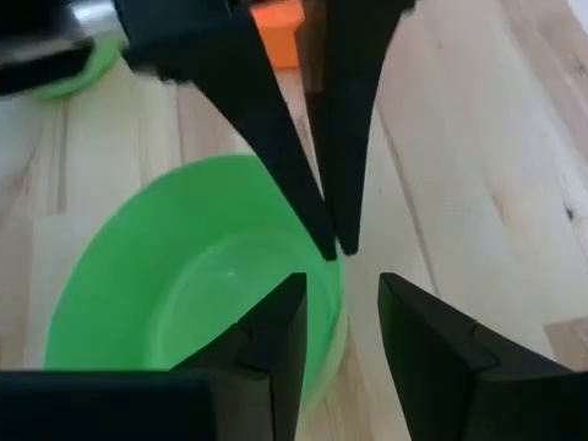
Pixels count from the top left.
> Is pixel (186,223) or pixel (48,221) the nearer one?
Pixel (186,223)
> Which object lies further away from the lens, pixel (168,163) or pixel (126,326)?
Pixel (168,163)
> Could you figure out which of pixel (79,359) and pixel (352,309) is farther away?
Pixel (352,309)
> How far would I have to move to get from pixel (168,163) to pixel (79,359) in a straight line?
Approx. 127 mm
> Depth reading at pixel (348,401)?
Approx. 182 mm
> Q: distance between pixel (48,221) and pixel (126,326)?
Approx. 108 mm
